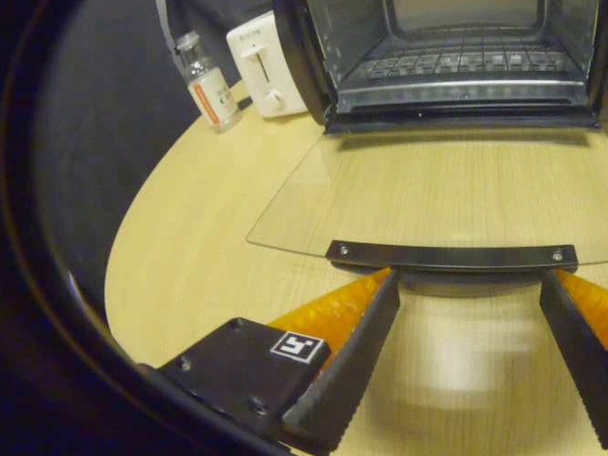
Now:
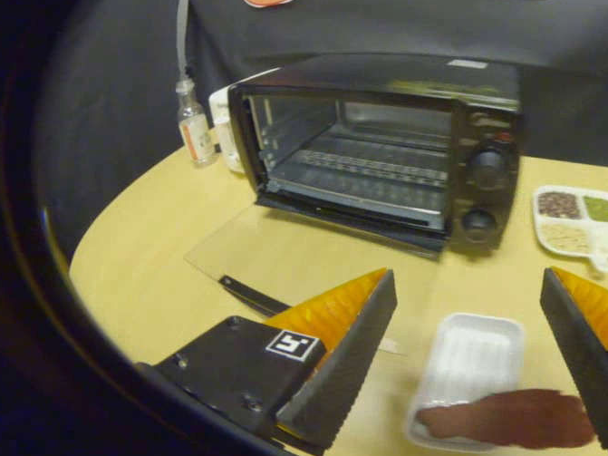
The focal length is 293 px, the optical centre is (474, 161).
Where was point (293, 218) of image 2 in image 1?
[379, 141]
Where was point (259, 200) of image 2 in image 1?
[328, 130]
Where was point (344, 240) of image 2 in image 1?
[469, 145]
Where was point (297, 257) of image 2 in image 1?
[416, 180]
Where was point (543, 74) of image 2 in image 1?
out of view
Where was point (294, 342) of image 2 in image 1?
on the gripper
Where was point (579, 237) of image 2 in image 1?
out of view
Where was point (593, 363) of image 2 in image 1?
on the gripper
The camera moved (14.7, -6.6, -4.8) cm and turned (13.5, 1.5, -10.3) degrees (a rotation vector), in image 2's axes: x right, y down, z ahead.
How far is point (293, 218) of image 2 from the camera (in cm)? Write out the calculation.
Same point in image 1: (379, 141)
Lens distortion: too large to triangulate
Depth by eye ≈ 34.2 cm
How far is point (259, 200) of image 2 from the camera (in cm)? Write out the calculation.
Same point in image 1: (328, 130)
Lens distortion: too large to triangulate
Depth by eye ≈ 32.5 cm
